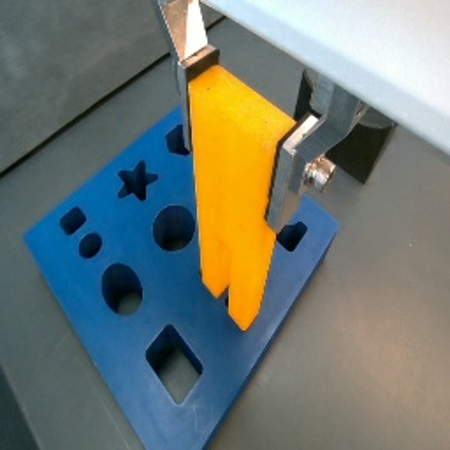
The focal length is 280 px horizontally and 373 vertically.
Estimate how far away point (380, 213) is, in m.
0.346
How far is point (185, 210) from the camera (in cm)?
29.0
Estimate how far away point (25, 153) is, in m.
0.381
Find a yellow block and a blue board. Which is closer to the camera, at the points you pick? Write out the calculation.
Yellow block: at (236, 134), depth ≈ 12.5 cm
Blue board: at (127, 236), depth ≈ 27.2 cm
Depths: 12.5 < 27.2
Closer: yellow block
